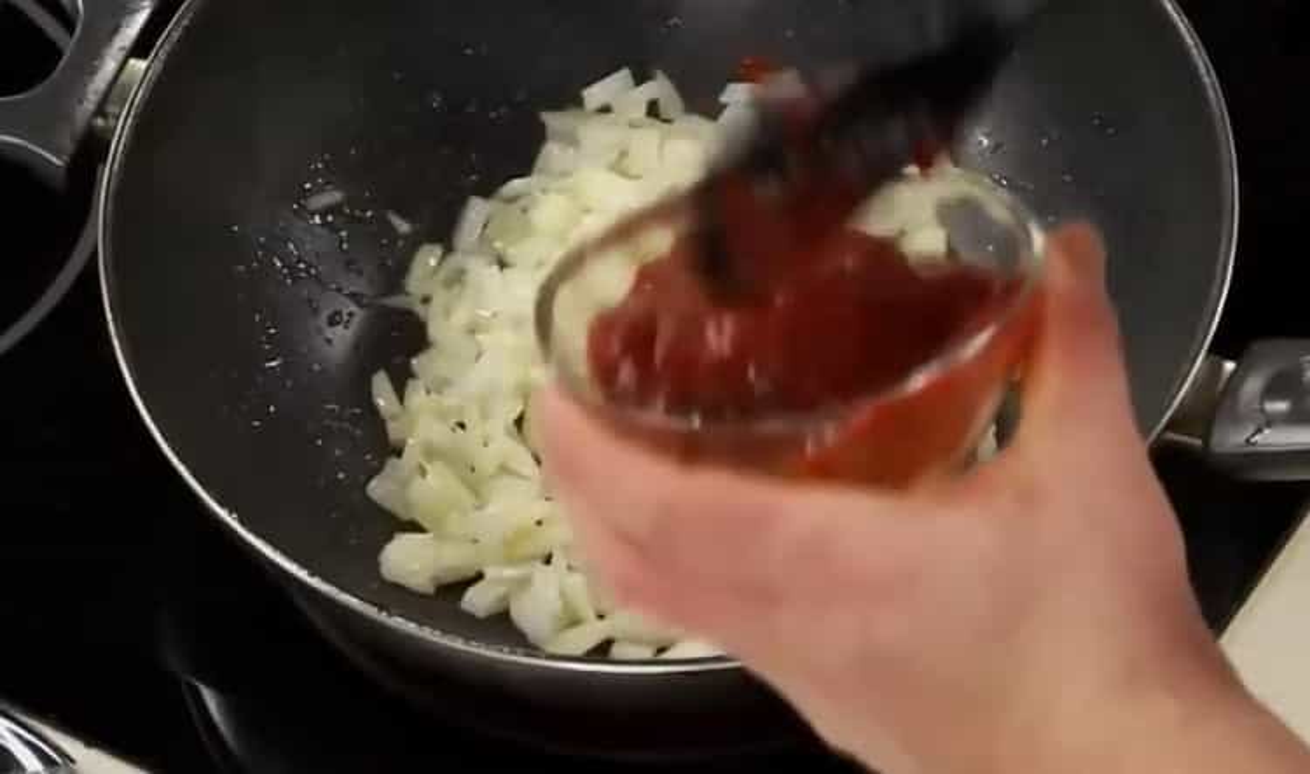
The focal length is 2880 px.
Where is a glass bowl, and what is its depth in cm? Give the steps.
Location: (854, 418)
Edge pixels: (551, 366), (1036, 320)
Size in pixels = √((1036 − 551)² + (366 − 320)²) = 487 px
True size ≈ 10.7 cm
Depth = focal length × true size ÷ size in pixels = 2880 × 10.7 ÷ 487 = 63.3 cm
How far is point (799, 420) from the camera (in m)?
0.613
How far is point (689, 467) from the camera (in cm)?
61.6
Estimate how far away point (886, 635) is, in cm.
61.7
